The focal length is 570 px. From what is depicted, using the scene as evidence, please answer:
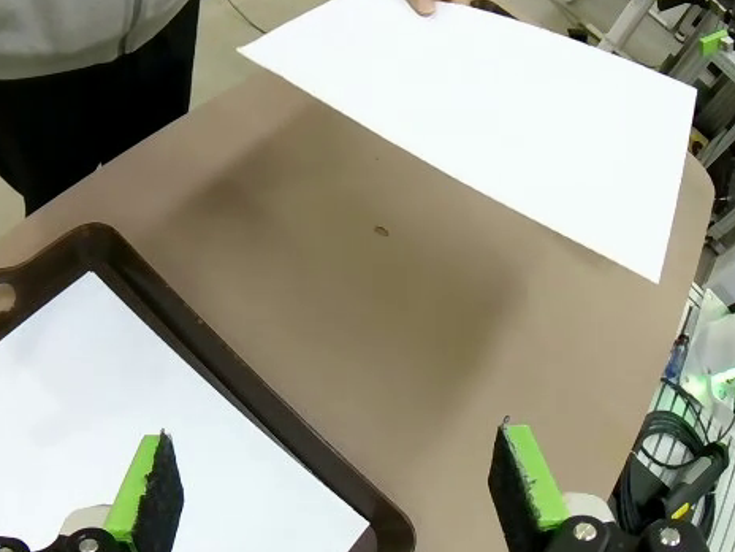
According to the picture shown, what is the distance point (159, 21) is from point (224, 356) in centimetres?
42.6

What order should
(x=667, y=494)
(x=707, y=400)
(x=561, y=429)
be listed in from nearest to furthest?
1. (x=561, y=429)
2. (x=667, y=494)
3. (x=707, y=400)

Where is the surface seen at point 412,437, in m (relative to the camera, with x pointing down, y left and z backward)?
(0.140, -0.041, -0.486)

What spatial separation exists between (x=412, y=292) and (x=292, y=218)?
13.9 cm

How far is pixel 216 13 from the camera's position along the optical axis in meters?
1.976

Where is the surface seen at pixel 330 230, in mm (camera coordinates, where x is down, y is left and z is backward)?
(-45, 37, -562)

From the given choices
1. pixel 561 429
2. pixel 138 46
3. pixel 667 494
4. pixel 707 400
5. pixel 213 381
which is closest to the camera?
pixel 213 381

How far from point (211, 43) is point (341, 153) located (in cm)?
154.5

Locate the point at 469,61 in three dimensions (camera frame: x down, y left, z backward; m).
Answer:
(-0.162, -0.080, -0.408)

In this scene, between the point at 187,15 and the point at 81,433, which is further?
the point at 187,15

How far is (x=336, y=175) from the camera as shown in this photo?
0.598 metres

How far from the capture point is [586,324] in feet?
2.012

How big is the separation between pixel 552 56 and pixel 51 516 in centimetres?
52.5

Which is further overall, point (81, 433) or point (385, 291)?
point (385, 291)

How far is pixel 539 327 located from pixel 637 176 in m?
0.273

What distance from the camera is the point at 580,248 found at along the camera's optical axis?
66.8cm

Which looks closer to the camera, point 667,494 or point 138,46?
point 138,46

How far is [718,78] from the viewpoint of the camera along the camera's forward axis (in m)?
2.310

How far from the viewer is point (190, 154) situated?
1.812 feet

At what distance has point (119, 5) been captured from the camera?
1.640ft

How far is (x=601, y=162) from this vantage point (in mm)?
350

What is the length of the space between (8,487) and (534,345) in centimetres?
50.5

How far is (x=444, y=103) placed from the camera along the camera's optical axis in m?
0.378
